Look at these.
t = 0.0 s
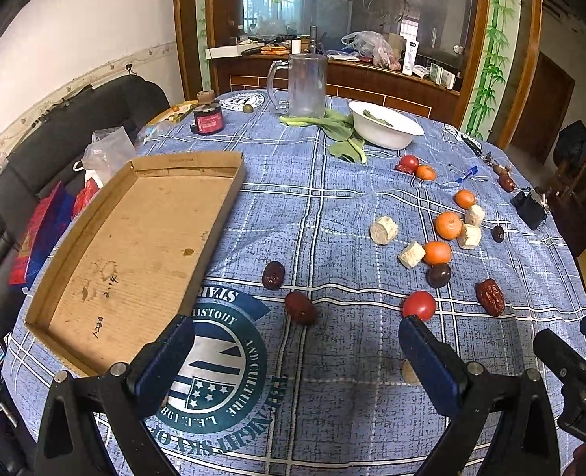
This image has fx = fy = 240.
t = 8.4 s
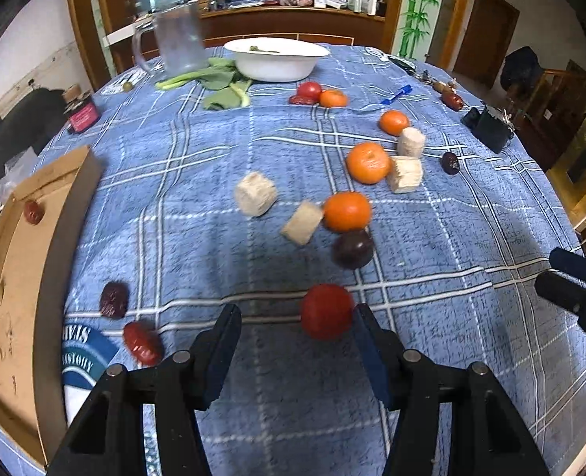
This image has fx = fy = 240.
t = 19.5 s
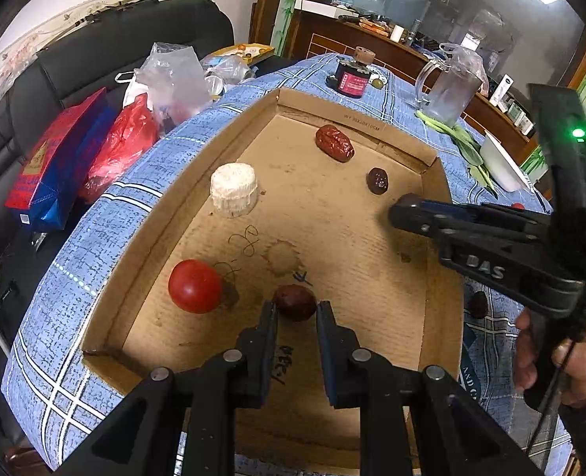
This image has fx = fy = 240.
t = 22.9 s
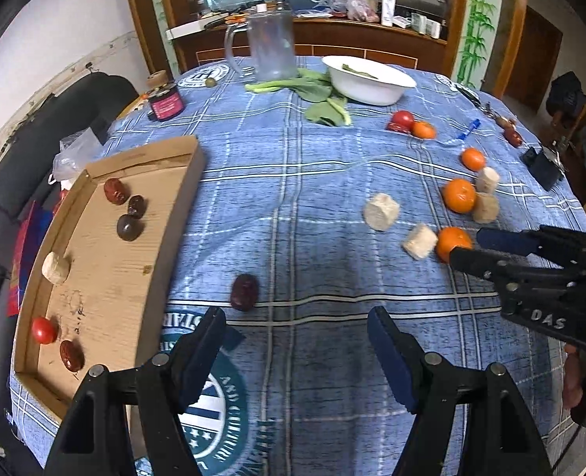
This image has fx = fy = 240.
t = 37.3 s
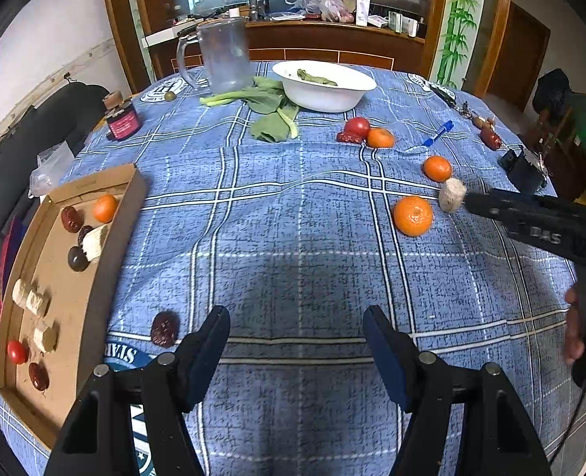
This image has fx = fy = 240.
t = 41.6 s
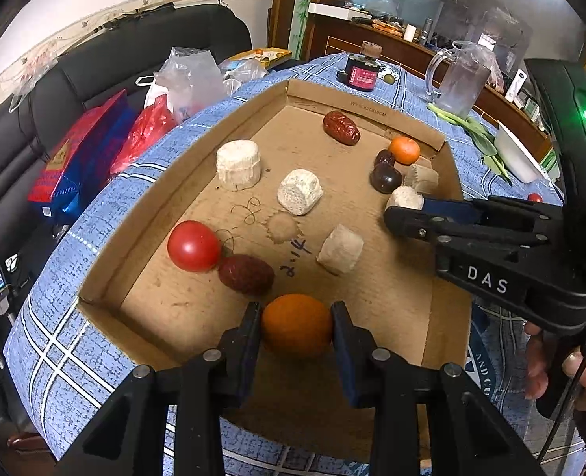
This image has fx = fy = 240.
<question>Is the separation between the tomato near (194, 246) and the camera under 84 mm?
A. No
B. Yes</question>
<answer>A</answer>
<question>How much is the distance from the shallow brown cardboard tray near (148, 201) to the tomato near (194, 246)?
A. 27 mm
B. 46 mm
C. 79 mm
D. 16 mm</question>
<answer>B</answer>
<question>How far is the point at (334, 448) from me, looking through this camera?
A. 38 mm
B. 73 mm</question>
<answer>B</answer>
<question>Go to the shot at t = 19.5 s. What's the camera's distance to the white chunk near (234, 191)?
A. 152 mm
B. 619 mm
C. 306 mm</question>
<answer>A</answer>
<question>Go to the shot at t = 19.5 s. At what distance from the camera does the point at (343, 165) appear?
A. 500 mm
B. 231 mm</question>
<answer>B</answer>
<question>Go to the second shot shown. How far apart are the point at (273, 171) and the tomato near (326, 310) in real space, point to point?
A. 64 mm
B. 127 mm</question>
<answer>B</answer>
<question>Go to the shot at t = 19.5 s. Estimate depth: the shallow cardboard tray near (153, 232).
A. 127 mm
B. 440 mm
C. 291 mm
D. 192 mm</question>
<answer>A</answer>
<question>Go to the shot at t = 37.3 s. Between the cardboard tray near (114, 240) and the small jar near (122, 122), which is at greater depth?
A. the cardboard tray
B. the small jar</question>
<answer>B</answer>
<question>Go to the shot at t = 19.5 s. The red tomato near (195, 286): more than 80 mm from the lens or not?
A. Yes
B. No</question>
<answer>A</answer>
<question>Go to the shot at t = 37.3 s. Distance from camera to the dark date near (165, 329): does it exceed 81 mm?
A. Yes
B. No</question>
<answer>A</answer>
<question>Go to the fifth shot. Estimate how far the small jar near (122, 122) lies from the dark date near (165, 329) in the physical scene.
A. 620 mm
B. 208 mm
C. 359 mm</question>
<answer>C</answer>
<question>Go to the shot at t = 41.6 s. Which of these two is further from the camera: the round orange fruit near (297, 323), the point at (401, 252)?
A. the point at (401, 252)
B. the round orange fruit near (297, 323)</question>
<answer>A</answer>
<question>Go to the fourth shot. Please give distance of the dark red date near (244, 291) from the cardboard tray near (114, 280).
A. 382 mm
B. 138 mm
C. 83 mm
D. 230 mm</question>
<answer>B</answer>
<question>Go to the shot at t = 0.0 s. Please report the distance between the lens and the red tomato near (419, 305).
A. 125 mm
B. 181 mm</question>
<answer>B</answer>
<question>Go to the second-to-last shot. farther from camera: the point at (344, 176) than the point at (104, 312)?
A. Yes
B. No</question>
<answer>A</answer>
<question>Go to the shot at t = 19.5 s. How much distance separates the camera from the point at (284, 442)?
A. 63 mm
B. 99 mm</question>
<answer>B</answer>
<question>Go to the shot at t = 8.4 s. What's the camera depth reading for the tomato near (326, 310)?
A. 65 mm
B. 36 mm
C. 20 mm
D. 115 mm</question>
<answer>D</answer>
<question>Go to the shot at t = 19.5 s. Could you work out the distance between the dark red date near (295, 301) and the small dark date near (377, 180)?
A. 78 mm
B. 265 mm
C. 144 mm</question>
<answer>C</answer>
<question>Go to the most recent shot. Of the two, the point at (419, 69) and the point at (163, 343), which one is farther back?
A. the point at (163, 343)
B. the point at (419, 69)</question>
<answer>B</answer>
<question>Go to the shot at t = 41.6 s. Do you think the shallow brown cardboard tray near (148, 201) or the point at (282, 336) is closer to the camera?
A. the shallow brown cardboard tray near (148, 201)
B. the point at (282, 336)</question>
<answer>B</answer>
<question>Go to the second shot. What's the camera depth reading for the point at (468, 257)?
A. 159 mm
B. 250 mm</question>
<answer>A</answer>
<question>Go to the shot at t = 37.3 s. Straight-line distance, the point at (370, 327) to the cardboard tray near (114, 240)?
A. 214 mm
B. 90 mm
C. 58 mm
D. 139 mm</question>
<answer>A</answer>
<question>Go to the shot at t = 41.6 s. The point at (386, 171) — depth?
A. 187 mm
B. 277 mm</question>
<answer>A</answer>
